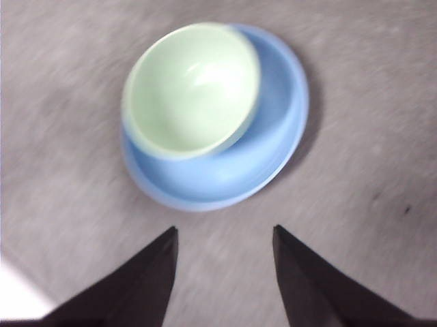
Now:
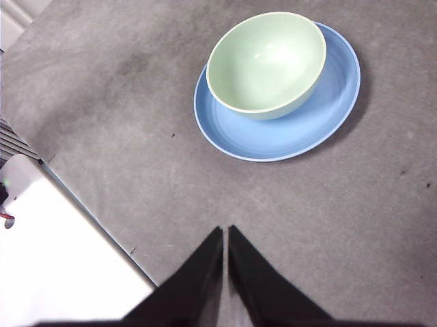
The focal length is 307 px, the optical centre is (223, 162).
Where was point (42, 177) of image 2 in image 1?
out of view
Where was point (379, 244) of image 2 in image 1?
hidden
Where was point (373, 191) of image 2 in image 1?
[344, 224]
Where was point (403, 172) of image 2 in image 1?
[376, 196]
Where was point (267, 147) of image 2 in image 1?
[218, 184]
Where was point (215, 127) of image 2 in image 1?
[156, 168]
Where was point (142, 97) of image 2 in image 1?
[71, 141]
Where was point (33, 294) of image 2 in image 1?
out of view
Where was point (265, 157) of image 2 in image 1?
[217, 200]
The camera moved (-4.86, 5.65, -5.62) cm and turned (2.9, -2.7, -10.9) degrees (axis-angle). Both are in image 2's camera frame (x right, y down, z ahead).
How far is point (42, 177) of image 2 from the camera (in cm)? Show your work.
Same point in image 1: out of view, so can't triangulate
Depth ≈ 47.8 cm
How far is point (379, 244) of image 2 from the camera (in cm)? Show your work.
Same point in image 1: hidden, so can't triangulate
Depth ≈ 29.4 cm
